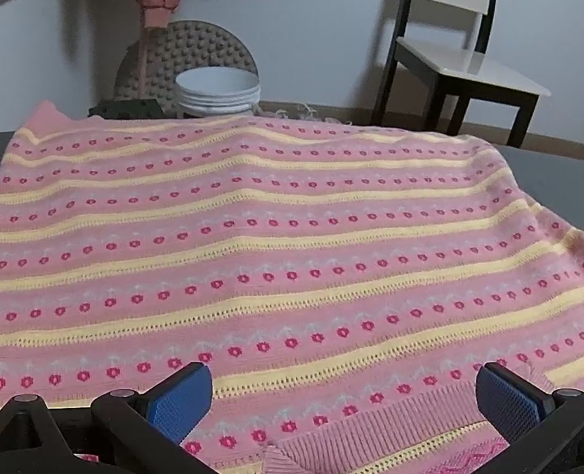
Query: is the surface at (570, 271) closer than 20 centimeters to the camera
Yes or no?
Result: no
Query: Between the surface at (466, 168) and the surface at (417, 447), how far is it (centimeters)? Reply in plain English.
Result: The estimated distance from the surface at (466, 168) to the surface at (417, 447) is 31.8 centimeters.
Query: Find the distance between the surface at (466, 168) and the camera. Use centimeters. Reply in plain English.
Result: The camera sees the surface at (466, 168) at a depth of 42.8 centimeters.
Query: When you look at this picture and think about how far things are from the camera, which would you say is nearer, the surface at (81, 165) or the surface at (417, 447)? Reply in plain English.
Result: Of the surface at (81, 165) and the surface at (417, 447), nearest the camera position is the surface at (417, 447).
